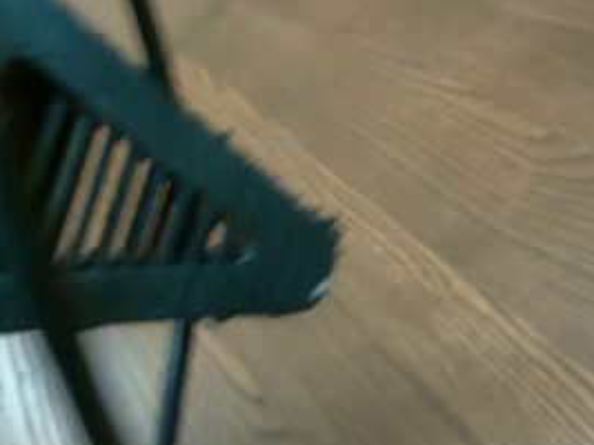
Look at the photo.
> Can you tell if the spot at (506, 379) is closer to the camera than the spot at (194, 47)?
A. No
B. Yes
B
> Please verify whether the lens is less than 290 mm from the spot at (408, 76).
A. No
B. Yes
A
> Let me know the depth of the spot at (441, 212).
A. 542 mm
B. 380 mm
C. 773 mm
A
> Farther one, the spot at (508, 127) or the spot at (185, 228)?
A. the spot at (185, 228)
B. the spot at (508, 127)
B
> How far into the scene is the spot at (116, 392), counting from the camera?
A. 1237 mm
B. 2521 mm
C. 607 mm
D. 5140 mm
C
